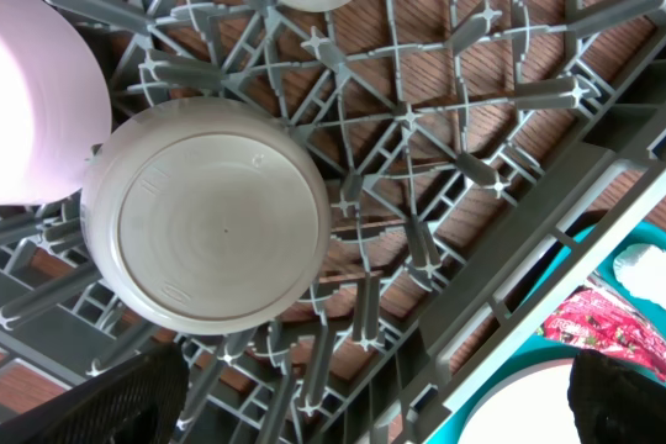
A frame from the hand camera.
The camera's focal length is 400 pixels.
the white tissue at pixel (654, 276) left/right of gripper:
right
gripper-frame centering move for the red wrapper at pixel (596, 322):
16.1 centimeters to the right, then 12.4 centimeters down
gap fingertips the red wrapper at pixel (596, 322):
26.1 centimeters
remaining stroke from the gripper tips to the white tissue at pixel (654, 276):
15.6 centimeters
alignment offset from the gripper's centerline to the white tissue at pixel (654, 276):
18.6 centimeters to the right, then 7.9 centimeters down
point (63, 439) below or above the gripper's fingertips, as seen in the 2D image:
below
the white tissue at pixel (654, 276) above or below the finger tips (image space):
above
